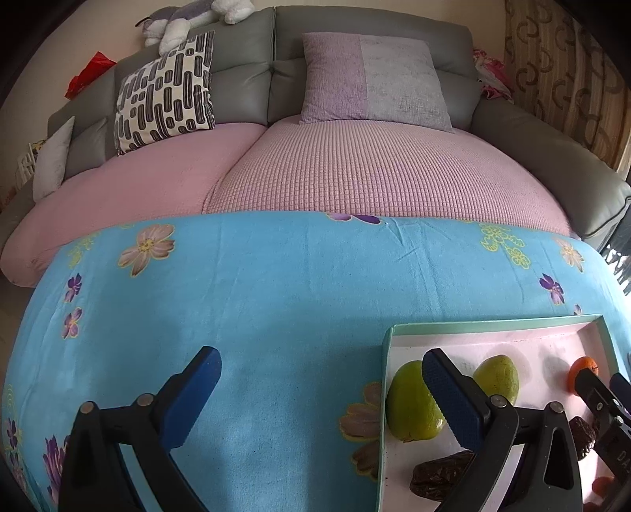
Is the separation between the point at 221,127 and the camera under 40 in? (yes/no) -> yes
What's the distance from my viewpoint to the point at 325,445 (inches)? -> 4.9 in
How far from the point at 325,445 is the point at 373,289 (inches)? -> 5.0 in
